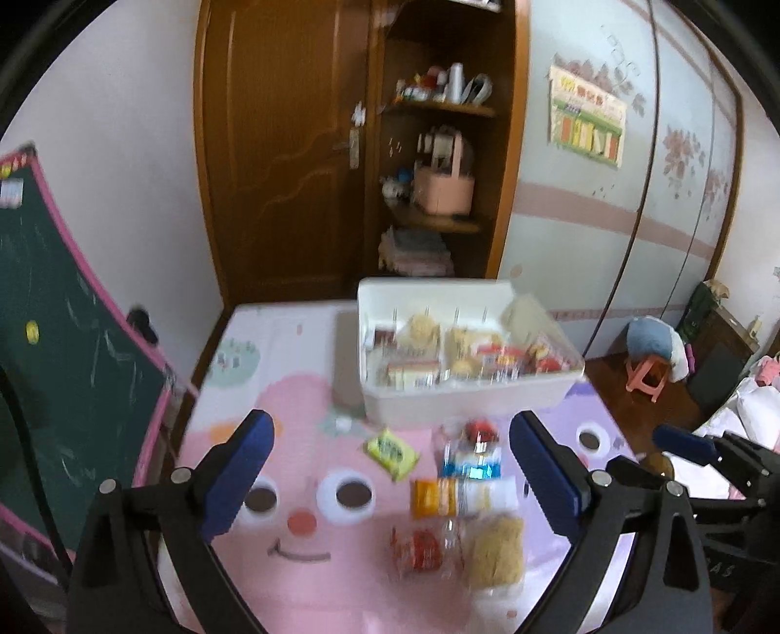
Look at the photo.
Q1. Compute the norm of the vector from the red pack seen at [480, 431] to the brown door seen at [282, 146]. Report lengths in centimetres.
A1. 143.9 cm

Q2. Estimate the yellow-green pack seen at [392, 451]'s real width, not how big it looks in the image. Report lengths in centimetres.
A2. 4.3 cm

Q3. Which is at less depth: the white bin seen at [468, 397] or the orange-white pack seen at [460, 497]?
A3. the orange-white pack

